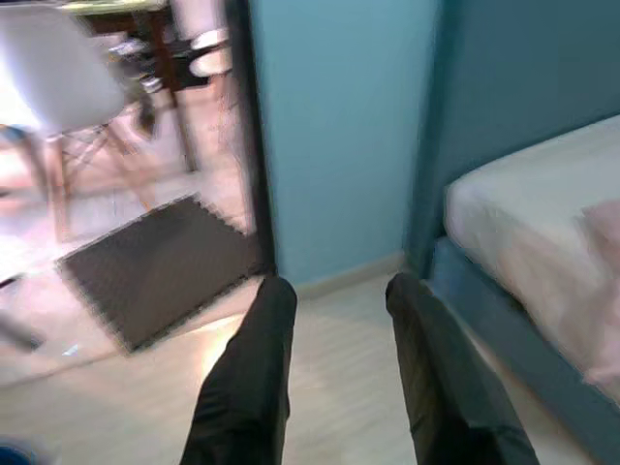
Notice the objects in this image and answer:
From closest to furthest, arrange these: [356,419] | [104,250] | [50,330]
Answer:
[356,419]
[50,330]
[104,250]

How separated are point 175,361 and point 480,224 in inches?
32.34

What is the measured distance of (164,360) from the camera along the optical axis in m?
1.02

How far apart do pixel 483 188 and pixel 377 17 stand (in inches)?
16.94

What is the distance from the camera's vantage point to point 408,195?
1.10 metres

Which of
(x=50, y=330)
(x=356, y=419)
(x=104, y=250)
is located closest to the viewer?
(x=356, y=419)

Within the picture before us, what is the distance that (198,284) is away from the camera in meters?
1.21

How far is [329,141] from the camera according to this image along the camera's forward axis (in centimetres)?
91.3

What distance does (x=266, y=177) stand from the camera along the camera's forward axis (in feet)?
2.97

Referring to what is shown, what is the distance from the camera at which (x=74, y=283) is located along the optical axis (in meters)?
1.23

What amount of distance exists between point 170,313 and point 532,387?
0.94 meters

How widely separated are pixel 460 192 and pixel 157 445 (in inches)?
34.96

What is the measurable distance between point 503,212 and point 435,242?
0.832 feet

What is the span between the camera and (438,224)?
105.2cm

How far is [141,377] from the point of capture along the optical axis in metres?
0.99

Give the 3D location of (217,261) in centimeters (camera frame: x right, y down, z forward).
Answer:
(-31.2, 9.7, 128.7)

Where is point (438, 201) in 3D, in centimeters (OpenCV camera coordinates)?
(31.9, -7.7, 101.9)

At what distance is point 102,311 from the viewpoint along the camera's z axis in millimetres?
1137

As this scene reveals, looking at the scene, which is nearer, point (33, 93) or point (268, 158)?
point (268, 158)

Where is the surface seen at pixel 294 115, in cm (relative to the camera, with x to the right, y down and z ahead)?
(-4.1, -24.7, 85.0)

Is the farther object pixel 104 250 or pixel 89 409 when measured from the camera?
pixel 104 250

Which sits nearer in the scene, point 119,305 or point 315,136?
point 315,136

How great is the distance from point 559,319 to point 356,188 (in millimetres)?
521
